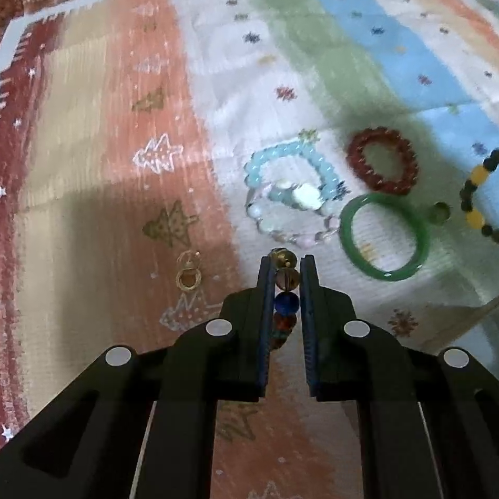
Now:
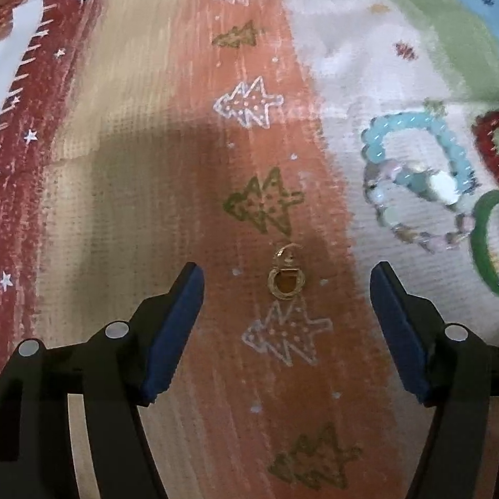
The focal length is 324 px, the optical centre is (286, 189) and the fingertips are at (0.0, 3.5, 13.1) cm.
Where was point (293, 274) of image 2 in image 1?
[192, 272]
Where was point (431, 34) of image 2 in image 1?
[312, 73]
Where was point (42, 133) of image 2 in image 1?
[10, 189]
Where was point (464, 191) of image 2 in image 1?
[329, 198]
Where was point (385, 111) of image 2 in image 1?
[264, 146]
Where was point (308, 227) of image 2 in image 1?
[202, 240]
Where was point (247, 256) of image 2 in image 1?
[161, 264]
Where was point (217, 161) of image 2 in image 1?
[137, 199]
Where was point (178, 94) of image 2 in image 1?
[108, 151]
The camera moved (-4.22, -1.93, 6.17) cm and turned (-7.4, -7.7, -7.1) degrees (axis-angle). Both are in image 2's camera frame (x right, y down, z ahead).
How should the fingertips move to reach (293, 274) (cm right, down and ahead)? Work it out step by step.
Same point in image 1: (192, 272)
Lens distortion: too large to triangulate
Depth by eye: about 15.7 cm
Right of the camera = (x - centre x) * depth / focal length = (293 - 286) * 15.7 / 324 = 0.3 cm
Down from the camera = (y - centre y) * depth / focal length = (274 - 189) * 15.7 / 324 = 4.1 cm
From the fingertips = (right, down, depth) - fingertips = (0.3, 4.1, 15.7) - (0.0, 3.5, 13.1) = (0.3, 0.6, 2.6) cm
Between the fingers? no
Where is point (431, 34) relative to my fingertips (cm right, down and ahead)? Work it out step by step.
Same point in image 1: (312, 73)
Lens distortion: too large to triangulate
Depth by eye: about 25.1 cm
Right of the camera: about 13.4 cm
Down from the camera: about -14.2 cm
From the fingertips = (right, down, depth) - fingertips = (13.4, -14.2, 25.1) - (0.0, 3.5, 13.1) = (13.4, -17.7, 12.0) cm
Between the fingers? no
